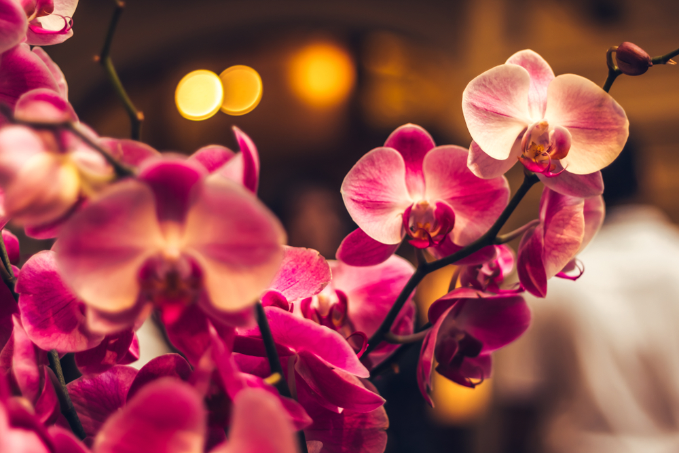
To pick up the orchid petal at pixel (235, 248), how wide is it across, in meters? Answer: ~0.037 m
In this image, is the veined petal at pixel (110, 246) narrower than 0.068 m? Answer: yep
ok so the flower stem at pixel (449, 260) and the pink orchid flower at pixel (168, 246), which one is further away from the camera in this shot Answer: the flower stem
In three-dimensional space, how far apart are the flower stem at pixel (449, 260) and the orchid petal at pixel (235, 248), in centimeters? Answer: ~17.4 cm
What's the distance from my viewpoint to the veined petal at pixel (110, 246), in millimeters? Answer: ~321 mm
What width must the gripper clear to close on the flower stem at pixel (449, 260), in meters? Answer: ~0.004 m
